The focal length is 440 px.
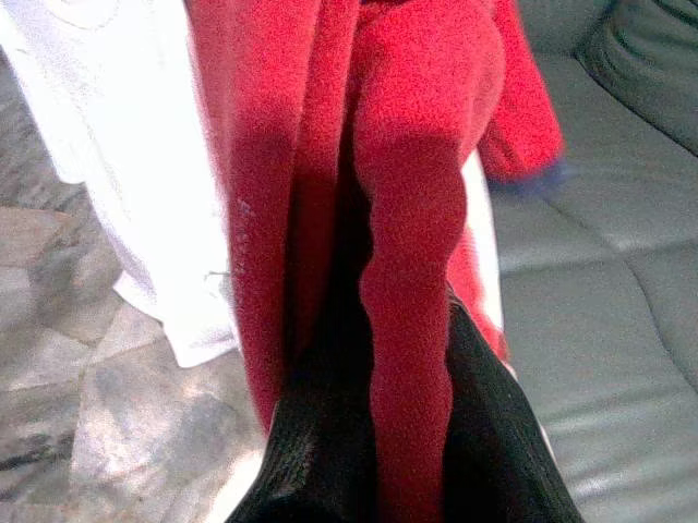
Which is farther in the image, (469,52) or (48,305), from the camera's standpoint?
(48,305)

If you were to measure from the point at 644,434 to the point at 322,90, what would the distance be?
48.1cm

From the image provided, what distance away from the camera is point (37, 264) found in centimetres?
107.3

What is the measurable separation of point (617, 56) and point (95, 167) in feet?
2.98

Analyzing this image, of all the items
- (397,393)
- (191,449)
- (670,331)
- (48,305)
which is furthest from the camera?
(48,305)

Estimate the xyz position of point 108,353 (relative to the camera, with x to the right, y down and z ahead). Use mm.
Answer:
(-498, 204, 911)

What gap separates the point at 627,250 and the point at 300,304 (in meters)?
0.61

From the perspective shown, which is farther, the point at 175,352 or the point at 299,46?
the point at 175,352

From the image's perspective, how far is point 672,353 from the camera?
47.0 cm

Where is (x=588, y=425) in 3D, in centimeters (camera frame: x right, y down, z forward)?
(22.5, 15.9, 40.8)

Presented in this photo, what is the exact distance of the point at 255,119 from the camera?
64 millimetres

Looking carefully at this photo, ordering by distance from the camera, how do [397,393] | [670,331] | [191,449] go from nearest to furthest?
[397,393], [670,331], [191,449]

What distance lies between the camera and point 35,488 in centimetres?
75.4

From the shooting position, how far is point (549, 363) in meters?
0.45

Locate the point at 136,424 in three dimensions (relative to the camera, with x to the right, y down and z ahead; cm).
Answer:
(-39.5, 31.6, 81.9)

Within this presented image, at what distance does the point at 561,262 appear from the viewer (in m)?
0.54

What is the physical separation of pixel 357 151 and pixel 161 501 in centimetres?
85.8

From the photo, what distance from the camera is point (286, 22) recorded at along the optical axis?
64mm

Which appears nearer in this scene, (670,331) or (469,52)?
(469,52)

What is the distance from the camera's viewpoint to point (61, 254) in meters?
1.09

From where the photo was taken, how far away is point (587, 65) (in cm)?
83.3

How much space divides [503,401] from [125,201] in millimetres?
737
